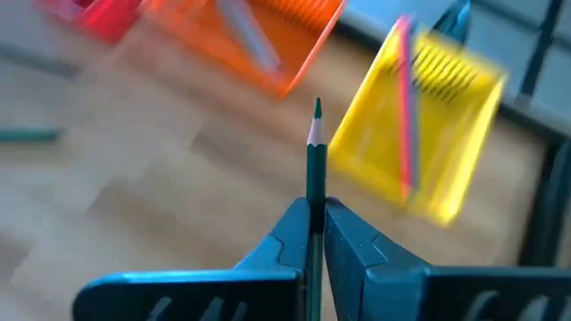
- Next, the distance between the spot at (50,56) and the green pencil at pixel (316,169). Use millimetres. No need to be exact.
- 327 mm
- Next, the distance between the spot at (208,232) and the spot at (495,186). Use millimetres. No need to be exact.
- 290 mm
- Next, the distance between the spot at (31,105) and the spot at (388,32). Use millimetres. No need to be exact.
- 363 mm
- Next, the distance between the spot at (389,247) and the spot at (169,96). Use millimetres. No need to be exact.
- 274 mm
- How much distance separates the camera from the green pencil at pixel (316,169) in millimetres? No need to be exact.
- 99 mm
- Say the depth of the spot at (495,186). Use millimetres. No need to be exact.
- 297 mm
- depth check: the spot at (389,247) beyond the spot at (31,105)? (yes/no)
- no
